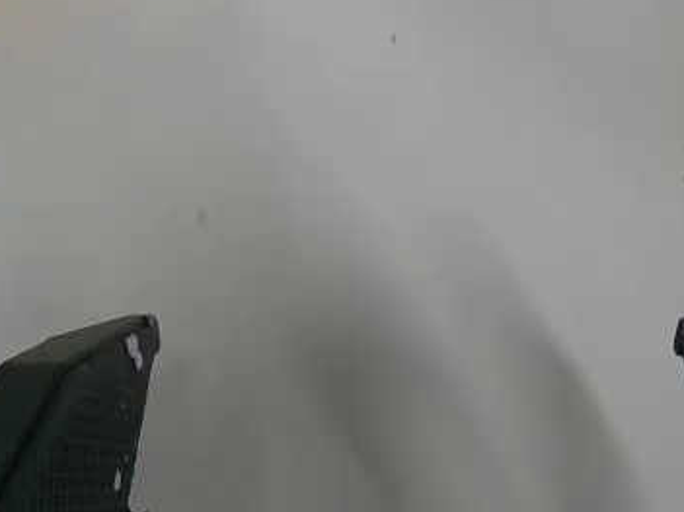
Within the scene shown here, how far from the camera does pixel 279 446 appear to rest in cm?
13.6

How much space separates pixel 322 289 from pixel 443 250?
0.03 meters

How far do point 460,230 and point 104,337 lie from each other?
0.10m

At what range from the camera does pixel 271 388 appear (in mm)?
142

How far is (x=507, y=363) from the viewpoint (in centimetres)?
15.3

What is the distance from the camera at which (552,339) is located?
157 mm

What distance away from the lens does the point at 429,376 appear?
149 millimetres

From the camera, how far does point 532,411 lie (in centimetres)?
14.8

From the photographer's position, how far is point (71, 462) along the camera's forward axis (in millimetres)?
73

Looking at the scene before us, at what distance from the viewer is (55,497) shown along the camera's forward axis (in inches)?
2.73

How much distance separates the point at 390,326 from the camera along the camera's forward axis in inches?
6.06

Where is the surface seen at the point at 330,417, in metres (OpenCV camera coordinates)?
(-0.002, 0.030, 0.141)

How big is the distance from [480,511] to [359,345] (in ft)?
0.12

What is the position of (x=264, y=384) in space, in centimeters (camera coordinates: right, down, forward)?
(-1.4, 2.4, 14.2)

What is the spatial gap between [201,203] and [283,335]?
0.04m

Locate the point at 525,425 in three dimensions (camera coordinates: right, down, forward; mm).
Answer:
(35, 33, 146)

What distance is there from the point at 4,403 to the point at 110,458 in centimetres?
1.6
